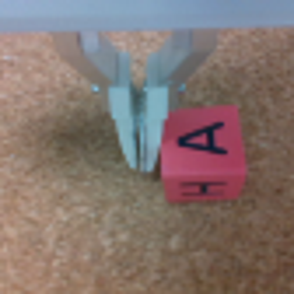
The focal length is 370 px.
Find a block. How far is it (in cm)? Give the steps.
Position in the image: (201, 159)
Opposite edges: (162, 154), (243, 154)
Apparent span = 243 − 162 = 81 px
Real span ≈ 3.3 cm
Depth = focal length × real span ÷ apparent span = 370 × 3.3 ÷ 81 = 15.1 cm
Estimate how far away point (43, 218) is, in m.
0.19
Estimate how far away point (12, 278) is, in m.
0.18
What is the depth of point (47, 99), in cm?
22.4
